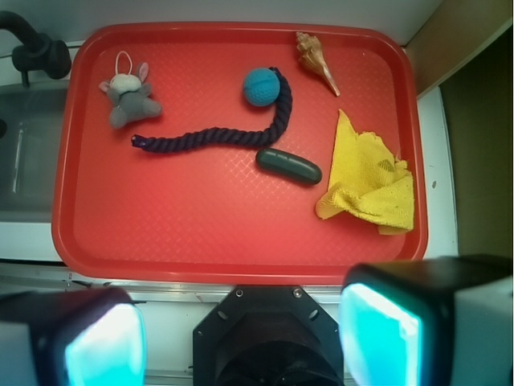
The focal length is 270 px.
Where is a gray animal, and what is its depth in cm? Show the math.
Position in the image: (125, 90)
Endpoints: (122, 74), (137, 120)
Size in the image = √((137 - 122)² + (120 - 74)²) = 48 px
Physical size ≈ 4.9 cm
Depth = focal length · physical size / size in the image = 270 · 4.9 / 48 = 27.6 cm
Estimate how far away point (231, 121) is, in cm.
29.8
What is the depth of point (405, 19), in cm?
28.3
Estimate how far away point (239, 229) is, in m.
0.285
